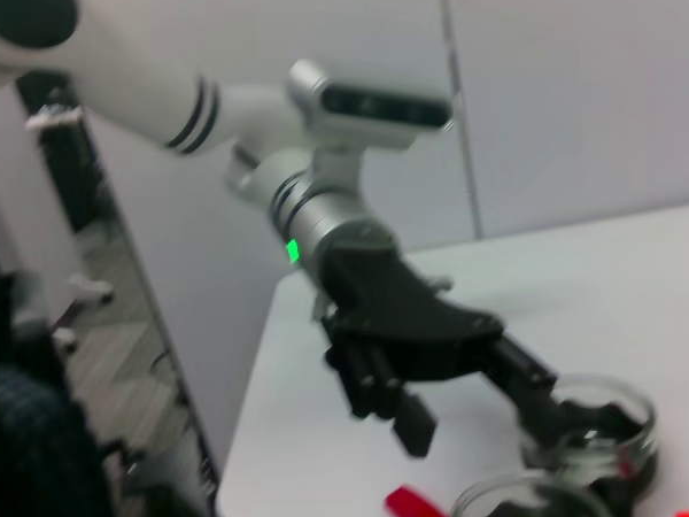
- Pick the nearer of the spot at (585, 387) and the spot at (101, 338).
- the spot at (585, 387)
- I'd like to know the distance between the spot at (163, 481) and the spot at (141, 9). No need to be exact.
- roughly 1106 mm
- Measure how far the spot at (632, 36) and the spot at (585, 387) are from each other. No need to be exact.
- roughly 419 mm
